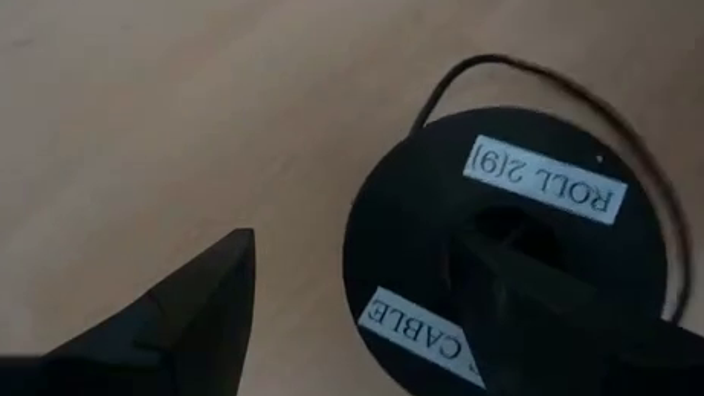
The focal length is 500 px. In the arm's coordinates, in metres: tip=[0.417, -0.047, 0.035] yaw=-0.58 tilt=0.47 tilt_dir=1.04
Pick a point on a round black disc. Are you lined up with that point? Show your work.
Round black disc: at (417, 201)
Where the gripper would land: (352, 252)
Error right in the image ≈ 0.014 m
Error up in the image ≈ 0.012 m
Image right, in the arm's axes = (cos(yaw), sin(yaw)) = (cos(-0.58), sin(-0.58)) = (0.836, -0.548)
Image up, in the arm's axes = (-sin(yaw), cos(yaw)) = (0.548, 0.836)
Move = error right · image right + error up · image up = 0.014 · (0.836, -0.548) + 0.012 · (0.548, 0.836) = (0.018, 0.002) m
Goal = tip + move = (0.417, -0.047) + (0.018, 0.002) = (0.435, -0.045) m
Length of the move = √(0.018² + 0.002²) = 0.018 m
Lined up (within 0.02 m)? 0.018 < 0.02, so yes
